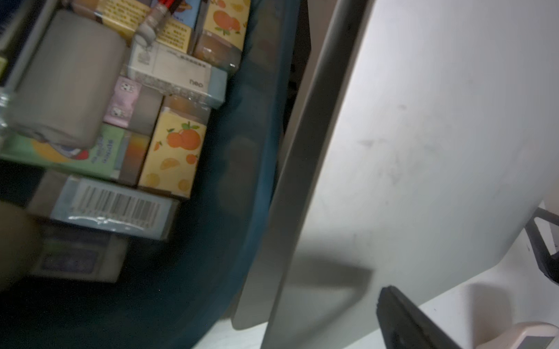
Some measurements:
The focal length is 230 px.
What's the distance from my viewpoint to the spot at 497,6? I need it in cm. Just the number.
6.3

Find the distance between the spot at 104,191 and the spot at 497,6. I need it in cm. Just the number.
13.7

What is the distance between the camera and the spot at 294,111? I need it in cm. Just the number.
6.8

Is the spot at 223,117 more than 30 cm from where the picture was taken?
no

